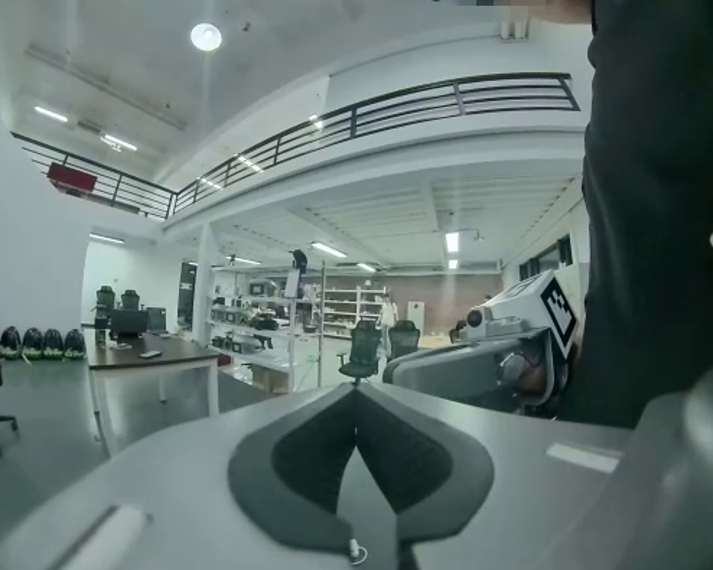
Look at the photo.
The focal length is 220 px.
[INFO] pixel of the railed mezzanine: (370, 117)
